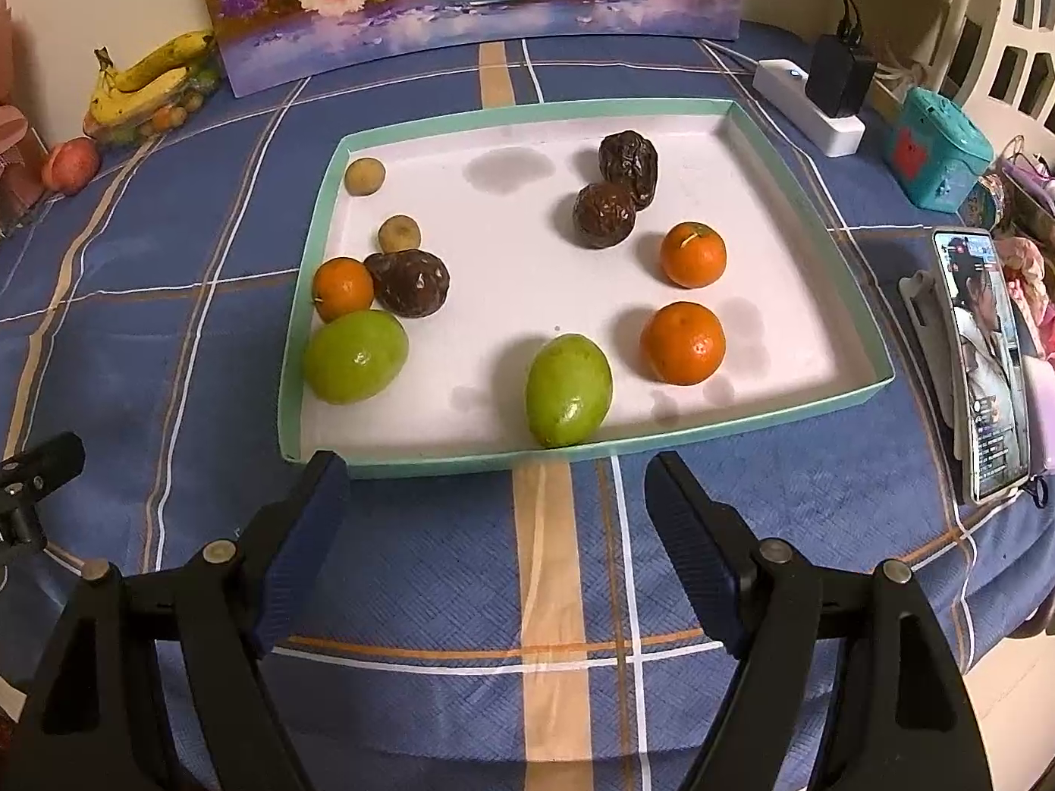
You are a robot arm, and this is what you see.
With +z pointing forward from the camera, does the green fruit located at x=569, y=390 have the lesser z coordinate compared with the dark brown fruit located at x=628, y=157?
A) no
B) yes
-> B)
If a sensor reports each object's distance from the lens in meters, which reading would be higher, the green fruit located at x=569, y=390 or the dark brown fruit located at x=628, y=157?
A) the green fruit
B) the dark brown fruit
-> B)
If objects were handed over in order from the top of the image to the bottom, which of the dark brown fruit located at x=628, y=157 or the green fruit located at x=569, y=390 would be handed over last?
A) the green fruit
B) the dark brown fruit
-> A)
